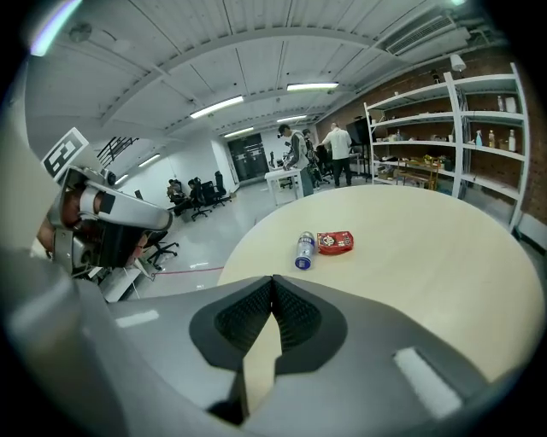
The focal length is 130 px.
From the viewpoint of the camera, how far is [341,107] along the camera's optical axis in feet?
12.20

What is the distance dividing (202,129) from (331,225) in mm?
5435

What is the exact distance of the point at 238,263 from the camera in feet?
1.12

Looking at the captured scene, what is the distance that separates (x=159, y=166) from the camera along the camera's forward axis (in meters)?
3.94

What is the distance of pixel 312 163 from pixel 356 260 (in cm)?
225.8

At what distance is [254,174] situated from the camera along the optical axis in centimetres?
552.7

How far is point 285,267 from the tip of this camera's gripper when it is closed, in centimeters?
20.5

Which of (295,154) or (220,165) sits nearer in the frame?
(295,154)

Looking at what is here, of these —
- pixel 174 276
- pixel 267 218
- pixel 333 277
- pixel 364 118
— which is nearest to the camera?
pixel 333 277

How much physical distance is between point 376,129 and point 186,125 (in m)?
5.12

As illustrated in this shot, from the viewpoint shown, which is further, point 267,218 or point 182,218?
point 182,218

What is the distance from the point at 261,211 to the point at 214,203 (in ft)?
8.40

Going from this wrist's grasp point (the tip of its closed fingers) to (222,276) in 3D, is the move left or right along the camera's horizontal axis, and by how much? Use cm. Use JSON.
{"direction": "left", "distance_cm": 12.7}

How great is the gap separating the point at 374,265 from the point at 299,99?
5.18 meters

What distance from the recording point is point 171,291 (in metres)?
1.13

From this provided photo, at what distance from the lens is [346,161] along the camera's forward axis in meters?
2.86

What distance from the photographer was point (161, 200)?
432.8 cm

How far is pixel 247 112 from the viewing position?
3744mm

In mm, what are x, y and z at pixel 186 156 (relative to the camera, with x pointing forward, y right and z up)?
(4101, -3260, 2129)

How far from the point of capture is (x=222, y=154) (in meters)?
4.98

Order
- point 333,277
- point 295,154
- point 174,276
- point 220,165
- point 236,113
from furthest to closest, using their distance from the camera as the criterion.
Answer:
point 220,165 > point 236,113 > point 295,154 > point 174,276 > point 333,277

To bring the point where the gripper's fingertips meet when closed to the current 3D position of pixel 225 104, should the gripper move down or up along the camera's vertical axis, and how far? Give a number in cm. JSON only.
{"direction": "up", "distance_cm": 236.4}

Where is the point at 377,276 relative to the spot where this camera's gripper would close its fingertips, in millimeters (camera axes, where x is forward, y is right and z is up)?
(91, 209, -71)

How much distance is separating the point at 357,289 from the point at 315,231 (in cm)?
22.3

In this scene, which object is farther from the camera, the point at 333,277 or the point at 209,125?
the point at 209,125

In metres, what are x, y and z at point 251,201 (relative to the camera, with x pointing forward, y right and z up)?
(3.801, -0.654, 0.341)

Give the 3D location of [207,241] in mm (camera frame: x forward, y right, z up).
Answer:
(2120, -1176, -494)
